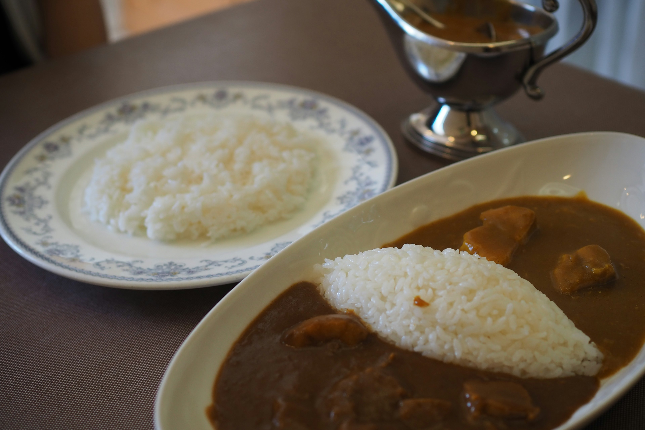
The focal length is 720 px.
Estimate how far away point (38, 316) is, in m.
0.397
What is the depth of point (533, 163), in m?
0.409
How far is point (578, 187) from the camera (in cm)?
40.8
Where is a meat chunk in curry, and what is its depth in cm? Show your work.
Pixel: (326, 331)
Opposite edges: (284, 335), (366, 327)
Size in the image = √((366 − 284)² + (335 − 327)²) = 82 px
Physical size ≈ 3.7 cm
Distance from the camera = focal length × physical size / size in the image = 720 × 3.7 / 82 = 32.5 cm
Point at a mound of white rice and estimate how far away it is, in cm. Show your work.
Pixel: (459, 310)
Opposite edges: (318, 265), (600, 356)
Size in the image = √((600 − 318)² + (356 − 265)²) = 296 px
Physical size ≈ 13.7 cm
Distance from the camera = focal length × physical size / size in the image = 720 × 13.7 / 296 = 33.3 cm
